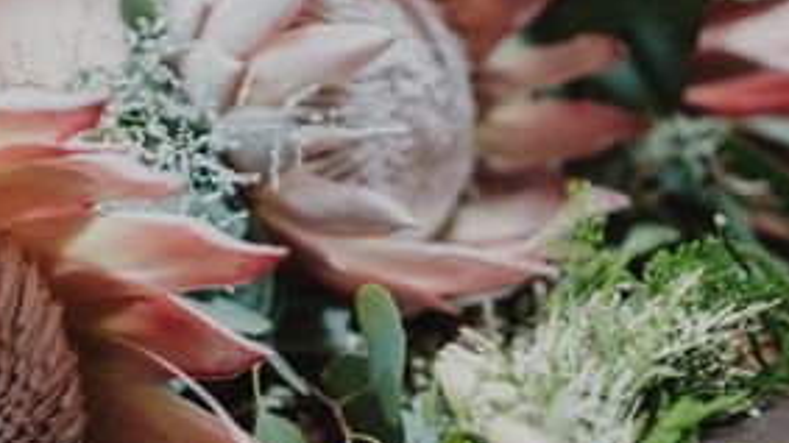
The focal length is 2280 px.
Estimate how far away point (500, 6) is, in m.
0.621
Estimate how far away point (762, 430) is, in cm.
53.7
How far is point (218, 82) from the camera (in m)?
0.557
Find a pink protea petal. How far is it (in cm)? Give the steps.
Pixel: (151, 249)
Opposite edges: (6, 232), (277, 263)
Span in the image = √((277 - 6)² + (263 - 232)²) = 273 px
Physical span ≈ 6.1 cm
Depth = focal length × physical span / span in the image = 2280 × 6.1 / 273 = 50.9 cm
